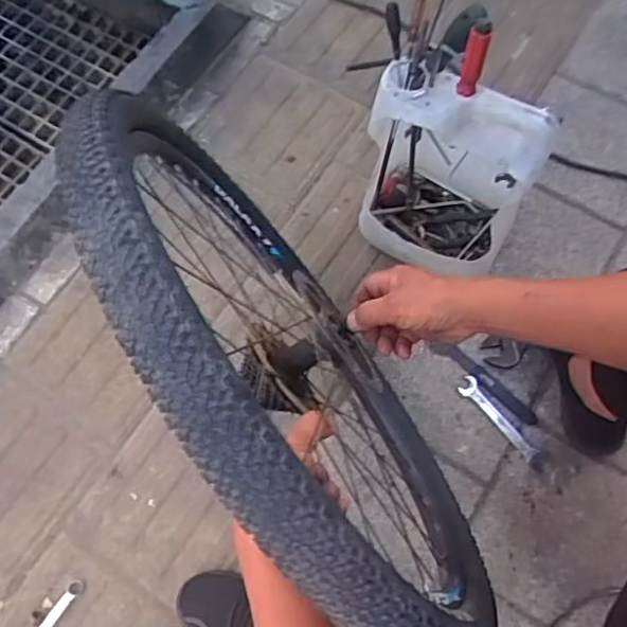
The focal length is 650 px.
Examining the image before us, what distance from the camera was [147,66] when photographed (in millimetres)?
1191

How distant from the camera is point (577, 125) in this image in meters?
1.173

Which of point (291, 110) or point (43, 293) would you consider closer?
point (43, 293)

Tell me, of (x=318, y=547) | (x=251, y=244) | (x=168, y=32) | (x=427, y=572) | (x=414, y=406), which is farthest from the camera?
(x=168, y=32)

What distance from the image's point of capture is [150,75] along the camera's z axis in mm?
1185

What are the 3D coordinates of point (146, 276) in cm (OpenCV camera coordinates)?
(-10.3, -2.3, 40.2)

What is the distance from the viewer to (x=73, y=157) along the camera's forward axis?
460 millimetres

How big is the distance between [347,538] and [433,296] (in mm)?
285

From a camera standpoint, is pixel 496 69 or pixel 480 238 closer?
pixel 480 238

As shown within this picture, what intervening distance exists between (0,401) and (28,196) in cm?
33.9

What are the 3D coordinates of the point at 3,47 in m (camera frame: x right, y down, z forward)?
(-0.636, -0.547, 1.337)

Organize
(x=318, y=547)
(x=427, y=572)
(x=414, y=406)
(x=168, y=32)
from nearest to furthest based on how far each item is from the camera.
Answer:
(x=318, y=547)
(x=427, y=572)
(x=414, y=406)
(x=168, y=32)

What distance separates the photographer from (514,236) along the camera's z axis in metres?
1.087

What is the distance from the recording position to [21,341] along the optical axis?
1049 millimetres

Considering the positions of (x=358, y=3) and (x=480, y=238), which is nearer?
(x=480, y=238)

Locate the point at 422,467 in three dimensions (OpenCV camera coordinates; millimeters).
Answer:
(143, 203, 858)

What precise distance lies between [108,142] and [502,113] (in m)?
0.509

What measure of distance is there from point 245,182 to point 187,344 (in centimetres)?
79.7

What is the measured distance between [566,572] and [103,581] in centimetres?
65.0

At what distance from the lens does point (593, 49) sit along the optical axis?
1.234 meters

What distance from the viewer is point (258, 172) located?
1.162 metres

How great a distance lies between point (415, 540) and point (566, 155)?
0.774m

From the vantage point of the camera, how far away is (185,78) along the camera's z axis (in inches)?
47.68
